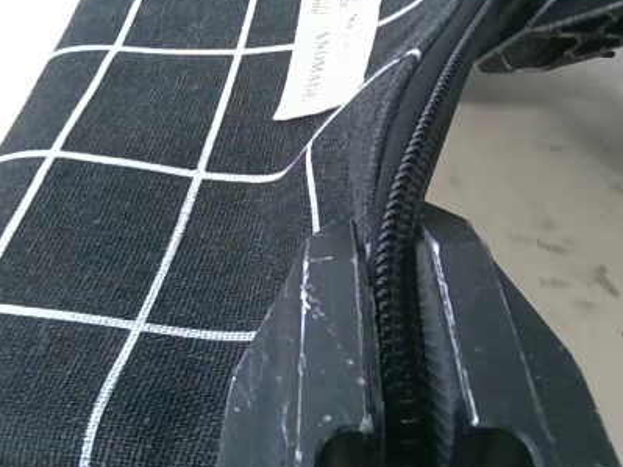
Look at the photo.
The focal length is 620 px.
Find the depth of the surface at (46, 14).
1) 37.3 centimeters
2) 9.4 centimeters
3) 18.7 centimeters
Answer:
3
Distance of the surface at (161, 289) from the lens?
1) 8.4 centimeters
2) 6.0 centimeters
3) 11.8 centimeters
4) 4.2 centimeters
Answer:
3
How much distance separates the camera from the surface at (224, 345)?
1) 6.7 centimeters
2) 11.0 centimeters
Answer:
2
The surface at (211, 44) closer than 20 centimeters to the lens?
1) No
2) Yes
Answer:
2
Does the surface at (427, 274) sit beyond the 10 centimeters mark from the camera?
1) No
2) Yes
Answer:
1
